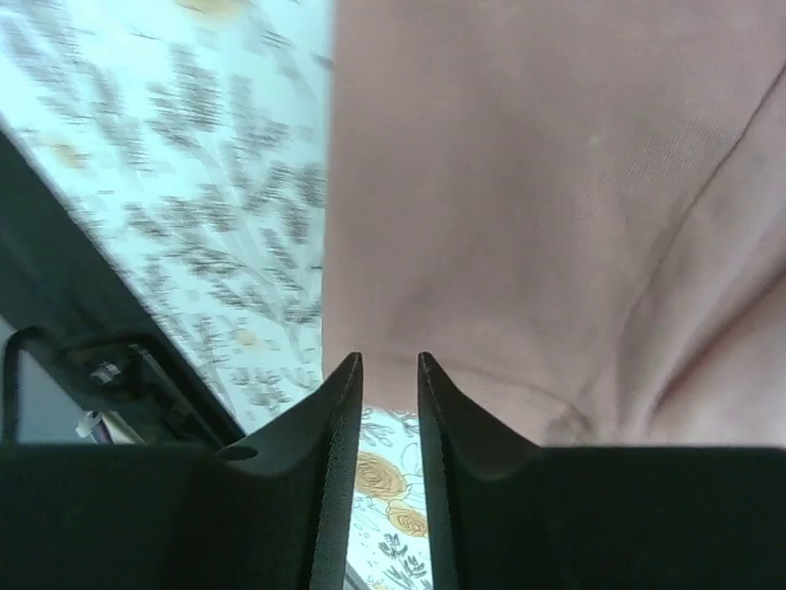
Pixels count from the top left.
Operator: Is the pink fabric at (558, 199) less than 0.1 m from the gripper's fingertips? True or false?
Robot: True
